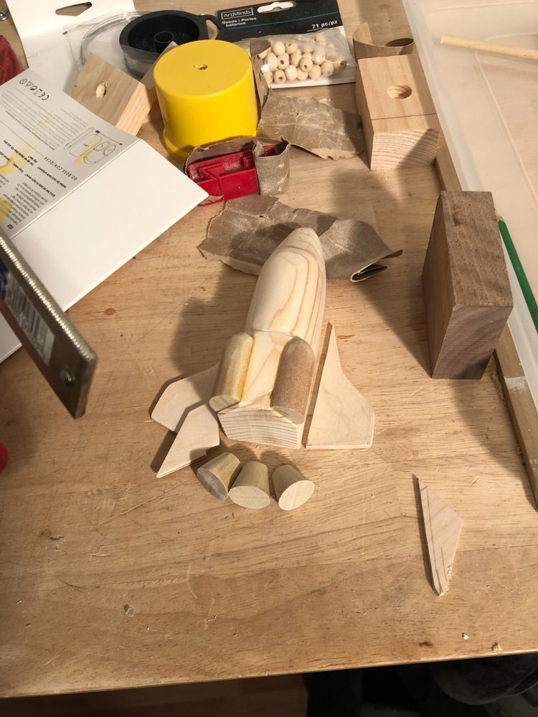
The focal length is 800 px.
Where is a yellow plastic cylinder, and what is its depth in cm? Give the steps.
Position in the image: (205, 95)
Edges: (183, 160), (218, 40)
Size in pixels = sqrt((218 - 183)**2 + (160 - 40)**2) = 125 px
True size ~ 8.9 cm
Distance = focal length * true size / size in pixels = 800 * 8.9 / 125 = 57.0 cm
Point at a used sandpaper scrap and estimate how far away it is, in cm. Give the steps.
Position in the image: (278, 221)
Edges: (208, 227), (400, 252)
Size in pixels = sqrt((400 - 208)**2 + (252 - 227)**2) = 194 px
True size ~ 13.2 cm
Distance = focal length * true size / size in pixels = 800 * 13.2 / 194 = 54.4 cm
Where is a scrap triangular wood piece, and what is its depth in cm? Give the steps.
Position in the image: (339, 409)
Edges: (329, 324), (345, 447)
Size in pixels = sqrt((345 - 329)**2 + (447 - 324)**2) = 124 px
True size ~ 7.4 cm
Distance = focal length * true size / size in pixels = 800 * 7.4 / 124 = 47.7 cm
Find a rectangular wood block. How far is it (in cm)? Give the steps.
Position in the image: (464, 285)
Edges: (461, 378), (467, 191)
Size in pixels = sqrt((467 - 461)**2 + (378 - 191)**2) = 187 px
True size ~ 10.6 cm
Distance = focal length * true size / size in pixels = 800 * 10.6 / 187 = 45.3 cm
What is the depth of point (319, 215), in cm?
55.9
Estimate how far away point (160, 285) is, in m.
0.54
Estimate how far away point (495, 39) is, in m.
0.63
